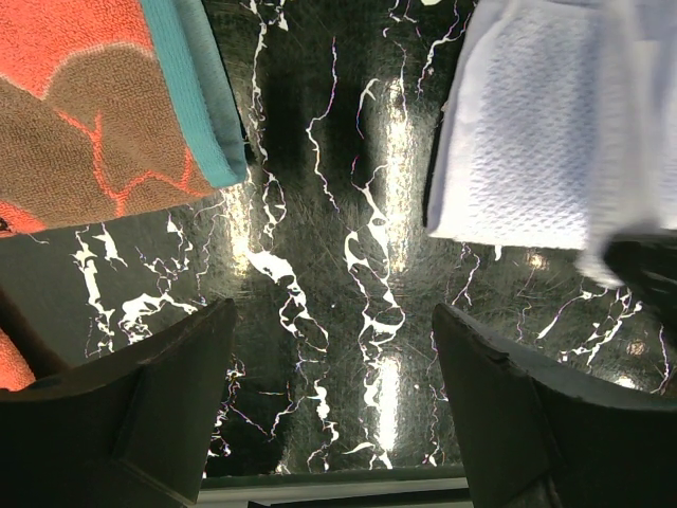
(1) Could you tell me how far to the left or right the teal hem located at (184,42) is from the fingers?
Solution: 2.4 in left
(2) Check whether the towel located at (121,121) sits less than 9 in away from the jaw tips. Reply YES or NO.
Solution: YES
(3) How far does the arm still need to advance before the fingertips are even with the teal hem?
Solution: 3.4 in
